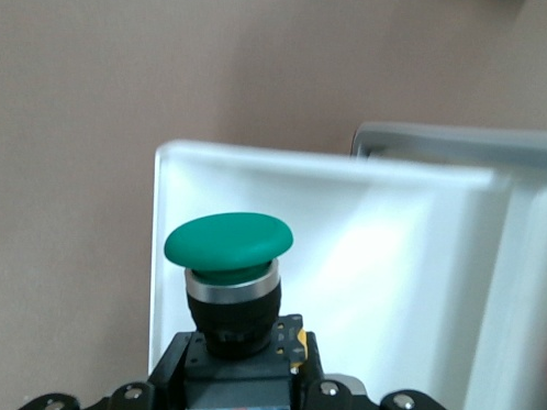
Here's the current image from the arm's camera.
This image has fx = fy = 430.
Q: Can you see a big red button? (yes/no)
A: No
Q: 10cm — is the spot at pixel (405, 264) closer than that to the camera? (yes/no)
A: No
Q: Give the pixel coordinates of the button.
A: (232, 278)
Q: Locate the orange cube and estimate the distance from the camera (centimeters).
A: I can't answer that: there isn't an orange cube in the photo.
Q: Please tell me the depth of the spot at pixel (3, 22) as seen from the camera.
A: About 23.5cm
